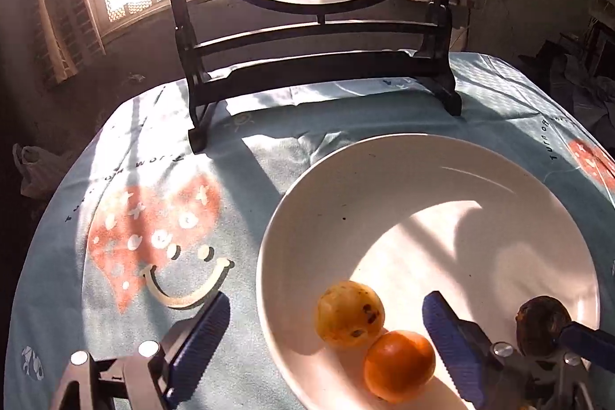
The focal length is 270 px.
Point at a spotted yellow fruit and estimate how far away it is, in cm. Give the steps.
Location: (350, 314)
Edge pixels: (315, 314), (385, 314)
Apparent size = 385 - 315 = 70 px
True size ≈ 3.7 cm
Depth = focal length · true size / apparent size = 270 · 3.7 / 70 = 14.3 cm
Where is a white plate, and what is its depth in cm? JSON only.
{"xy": [525, 203], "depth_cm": 20.0}
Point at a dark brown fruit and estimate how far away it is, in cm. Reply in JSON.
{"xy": [540, 323], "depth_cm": 12.3}
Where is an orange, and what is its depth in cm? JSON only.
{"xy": [399, 365], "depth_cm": 11.2}
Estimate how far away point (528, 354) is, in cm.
12.2
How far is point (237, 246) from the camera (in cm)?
20.5
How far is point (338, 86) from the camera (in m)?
0.380
